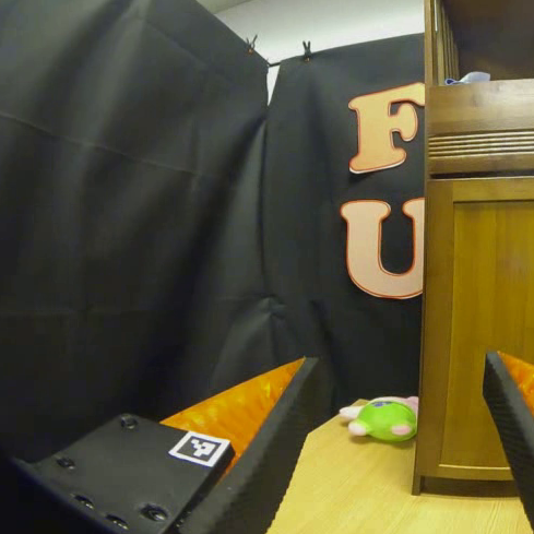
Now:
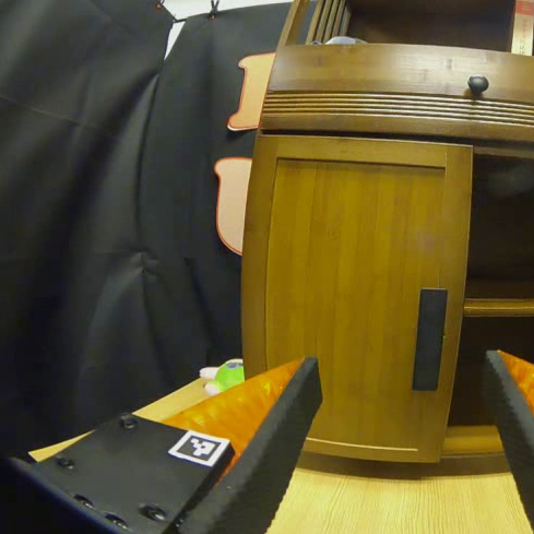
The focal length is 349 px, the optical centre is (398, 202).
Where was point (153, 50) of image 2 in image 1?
[255, 96]
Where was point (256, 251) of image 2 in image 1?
[440, 294]
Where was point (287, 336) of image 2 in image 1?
[470, 373]
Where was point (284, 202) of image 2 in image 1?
[466, 245]
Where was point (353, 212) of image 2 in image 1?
out of view
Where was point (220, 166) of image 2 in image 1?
[346, 209]
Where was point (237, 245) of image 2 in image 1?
[376, 286]
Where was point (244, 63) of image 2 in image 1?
[354, 105]
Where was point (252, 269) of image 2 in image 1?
[437, 311]
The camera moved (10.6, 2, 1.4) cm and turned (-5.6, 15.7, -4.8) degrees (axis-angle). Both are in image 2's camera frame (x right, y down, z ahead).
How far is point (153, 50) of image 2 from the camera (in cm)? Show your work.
In image 1: (255, 96)
Lens distortion: too large to triangulate
Depth by eye ≈ 88.7 cm
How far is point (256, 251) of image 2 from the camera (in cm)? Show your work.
In image 1: (440, 294)
Lens distortion: too large to triangulate
Depth by eye ≈ 41.3 cm
